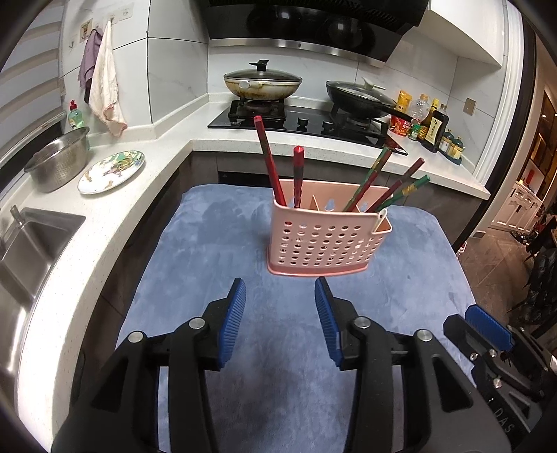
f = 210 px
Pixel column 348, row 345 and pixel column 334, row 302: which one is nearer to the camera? Pixel column 348, row 345
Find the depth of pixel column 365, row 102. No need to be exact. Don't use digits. Twenty-six inches
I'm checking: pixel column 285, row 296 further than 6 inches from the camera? Yes
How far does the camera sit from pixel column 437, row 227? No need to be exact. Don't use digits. Nineteen inches
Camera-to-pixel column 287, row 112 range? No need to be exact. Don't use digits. Thirty-five inches
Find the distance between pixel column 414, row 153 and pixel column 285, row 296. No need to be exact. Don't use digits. Thirty-three inches
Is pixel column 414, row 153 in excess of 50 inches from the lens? No
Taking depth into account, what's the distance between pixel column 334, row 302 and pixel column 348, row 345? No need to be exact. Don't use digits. One inch
